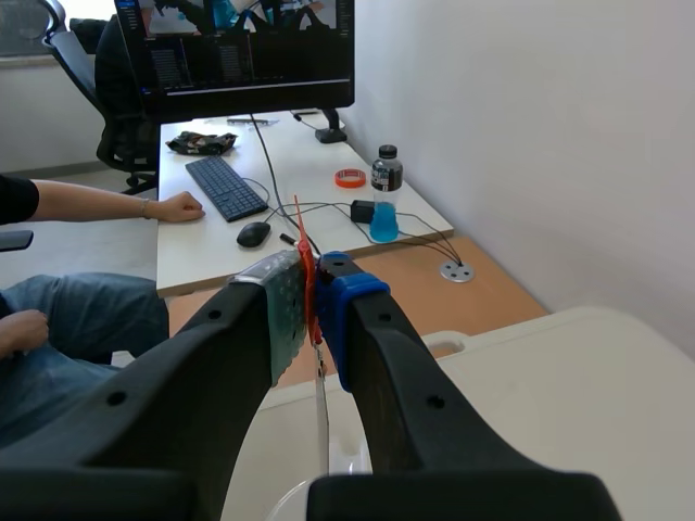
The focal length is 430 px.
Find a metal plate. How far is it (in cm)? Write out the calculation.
Position in the image: (452, 271)
Opposite edges: (440, 269), (474, 275)
Span in the image = sqrt((474 - 440)^2 + (275 - 269)^2) = 35 px
True span: about 7.3 cm
Depth = focal length * true span / span in the image = 430 * 7.3 / 35 = 89.7 cm
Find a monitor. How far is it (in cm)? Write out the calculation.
Position in the image: (209, 59)
Opposite edges: (131, 61), (353, 61)
Span in the image = 353 - 131 = 222 px
True span: about 59.1 cm
Depth = focal length * true span / span in the image = 430 * 59.1 / 222 = 114.5 cm
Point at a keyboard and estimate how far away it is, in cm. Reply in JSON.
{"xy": [225, 189], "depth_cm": 117.8}
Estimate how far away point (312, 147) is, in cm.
147.0
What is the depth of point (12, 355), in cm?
82.4
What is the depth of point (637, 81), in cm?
57.0
